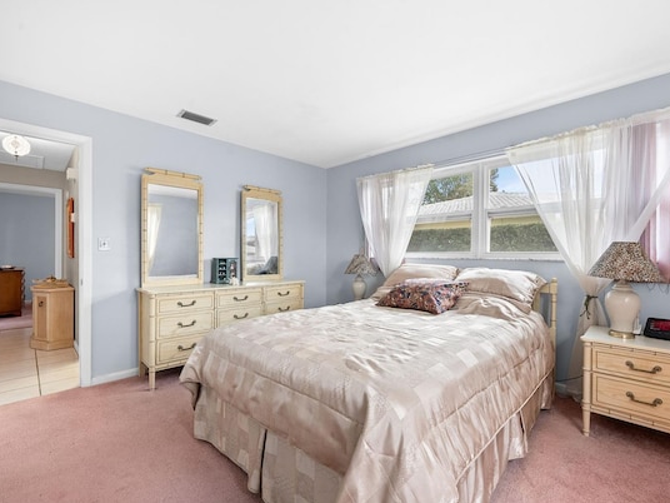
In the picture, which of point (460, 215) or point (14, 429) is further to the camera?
point (460, 215)

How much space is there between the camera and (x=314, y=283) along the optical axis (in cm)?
477

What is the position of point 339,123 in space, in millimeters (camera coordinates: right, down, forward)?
(58, -1290, 3310)

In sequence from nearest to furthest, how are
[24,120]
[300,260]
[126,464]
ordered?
1. [126,464]
2. [24,120]
3. [300,260]

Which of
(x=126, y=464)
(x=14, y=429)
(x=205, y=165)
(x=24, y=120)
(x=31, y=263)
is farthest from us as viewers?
(x=31, y=263)

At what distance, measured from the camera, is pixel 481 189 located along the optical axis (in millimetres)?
3180

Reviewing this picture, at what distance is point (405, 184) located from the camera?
371 centimetres

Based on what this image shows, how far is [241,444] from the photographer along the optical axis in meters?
1.77

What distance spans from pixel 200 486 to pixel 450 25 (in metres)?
2.84

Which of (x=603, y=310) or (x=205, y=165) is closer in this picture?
(x=603, y=310)

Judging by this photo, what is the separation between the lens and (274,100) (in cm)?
288

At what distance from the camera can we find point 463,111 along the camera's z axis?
2.95 metres

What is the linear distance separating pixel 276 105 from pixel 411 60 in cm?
129

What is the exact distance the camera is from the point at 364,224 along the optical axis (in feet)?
13.6

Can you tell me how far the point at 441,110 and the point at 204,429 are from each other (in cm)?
311

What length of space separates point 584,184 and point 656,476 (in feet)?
6.32

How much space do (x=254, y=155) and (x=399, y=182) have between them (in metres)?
1.83

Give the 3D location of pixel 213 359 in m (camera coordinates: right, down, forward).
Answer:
(-0.69, 0.62, 1.95)

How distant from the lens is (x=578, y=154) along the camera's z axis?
2.47 meters

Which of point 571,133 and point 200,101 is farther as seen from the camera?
point 200,101

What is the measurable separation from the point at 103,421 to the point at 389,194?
3.29 metres

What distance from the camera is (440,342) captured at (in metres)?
1.63

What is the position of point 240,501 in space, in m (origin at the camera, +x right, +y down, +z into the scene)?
(-0.44, 1.18, 1.58)
